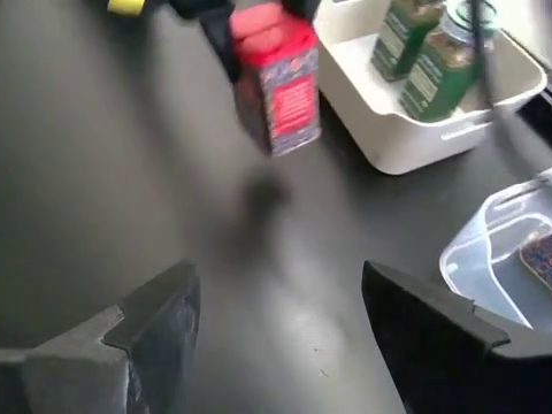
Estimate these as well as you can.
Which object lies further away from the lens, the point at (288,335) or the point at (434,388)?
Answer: the point at (288,335)
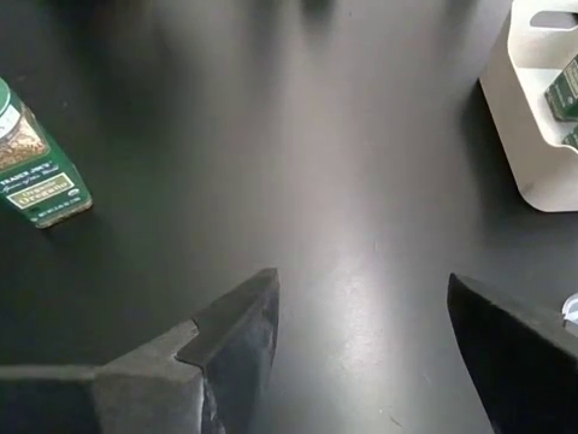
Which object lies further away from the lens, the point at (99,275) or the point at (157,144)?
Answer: the point at (157,144)
